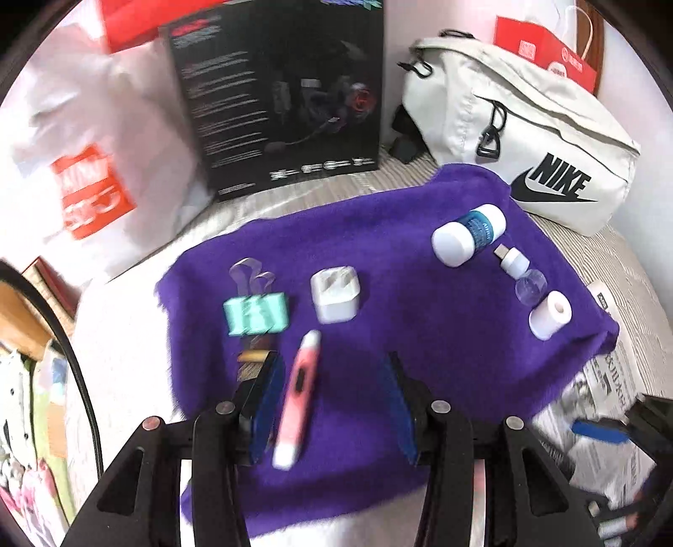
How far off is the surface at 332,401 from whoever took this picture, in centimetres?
roughly 16 centimetres

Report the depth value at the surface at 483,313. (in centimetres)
roughly 18 centimetres

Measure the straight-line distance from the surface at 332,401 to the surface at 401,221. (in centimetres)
roughly 16 centimetres

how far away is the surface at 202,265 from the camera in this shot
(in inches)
roughly 7 inches

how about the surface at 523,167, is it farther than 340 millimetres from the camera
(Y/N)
N

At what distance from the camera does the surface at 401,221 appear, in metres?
roughly 0.23 metres

